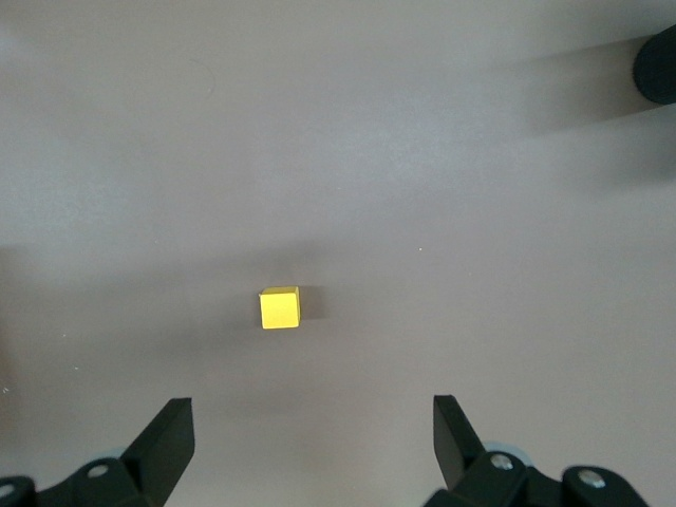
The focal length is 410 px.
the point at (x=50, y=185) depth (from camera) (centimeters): 59
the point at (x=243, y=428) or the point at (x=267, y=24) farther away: point at (x=243, y=428)
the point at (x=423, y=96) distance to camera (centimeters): 56
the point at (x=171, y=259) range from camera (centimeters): 60
